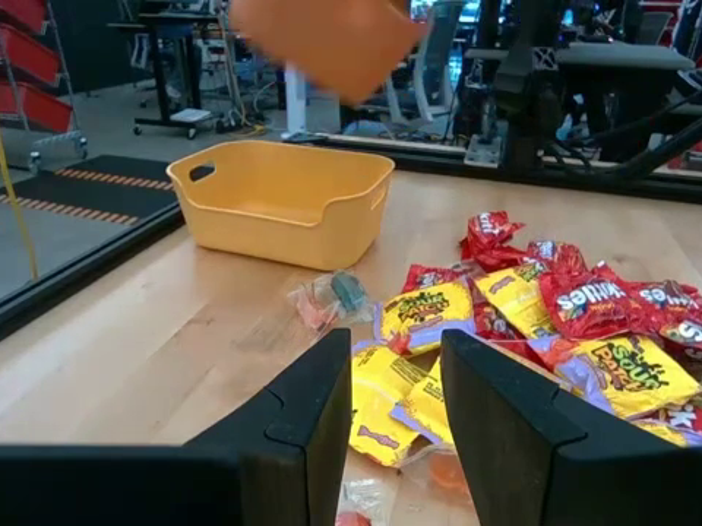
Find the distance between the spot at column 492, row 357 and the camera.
about 8.7 centimetres
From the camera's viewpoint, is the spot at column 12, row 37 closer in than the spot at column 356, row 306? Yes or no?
no
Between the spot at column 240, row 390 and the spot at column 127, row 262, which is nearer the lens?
the spot at column 240, row 390
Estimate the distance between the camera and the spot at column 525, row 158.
about 70.5 centimetres
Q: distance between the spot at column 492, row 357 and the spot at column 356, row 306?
about 30.0 centimetres
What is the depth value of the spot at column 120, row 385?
about 30.6 centimetres
